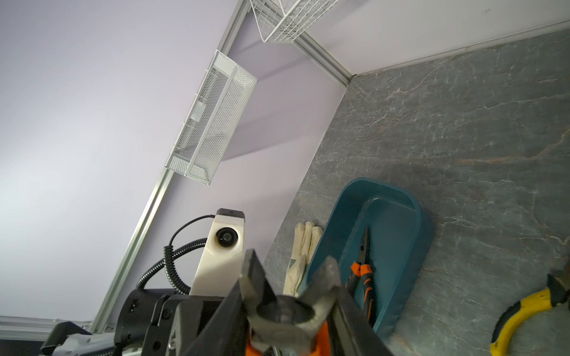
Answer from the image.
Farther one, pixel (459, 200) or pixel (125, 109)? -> pixel (125, 109)
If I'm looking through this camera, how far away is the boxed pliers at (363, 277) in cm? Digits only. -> 35.2
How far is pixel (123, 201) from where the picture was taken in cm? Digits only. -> 56.7
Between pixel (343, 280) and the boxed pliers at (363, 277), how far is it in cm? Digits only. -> 5.8
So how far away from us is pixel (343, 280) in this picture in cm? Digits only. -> 39.8
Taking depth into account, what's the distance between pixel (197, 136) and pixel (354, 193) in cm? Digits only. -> 43.1
